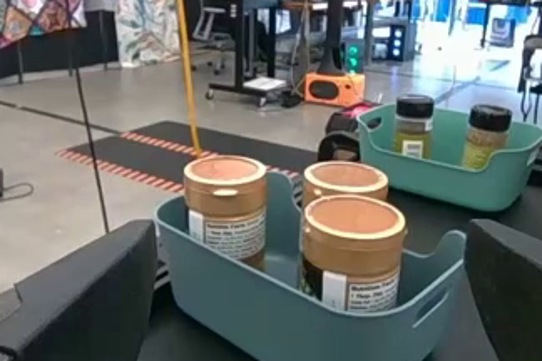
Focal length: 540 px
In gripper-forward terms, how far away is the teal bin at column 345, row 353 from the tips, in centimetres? 14.6 cm
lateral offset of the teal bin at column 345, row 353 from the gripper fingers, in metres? right: 0.037 m
